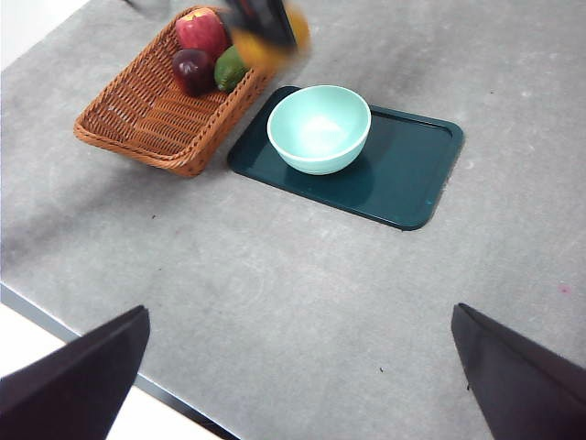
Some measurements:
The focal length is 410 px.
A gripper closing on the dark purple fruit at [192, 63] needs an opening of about 5 cm.
